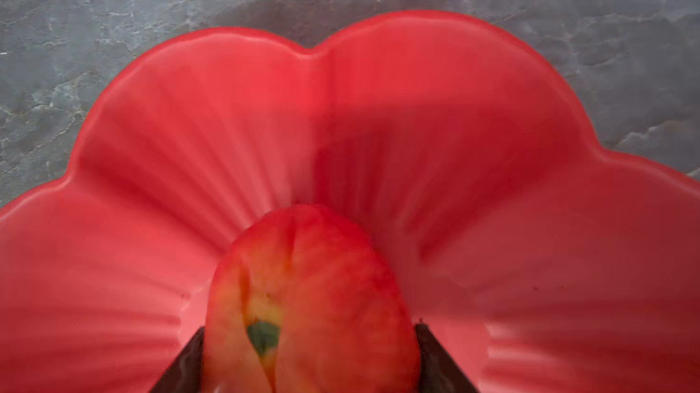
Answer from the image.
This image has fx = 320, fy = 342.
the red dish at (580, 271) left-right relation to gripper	right
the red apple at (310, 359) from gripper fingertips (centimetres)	3.0
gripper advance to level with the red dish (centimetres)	1.9
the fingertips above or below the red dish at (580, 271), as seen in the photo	below
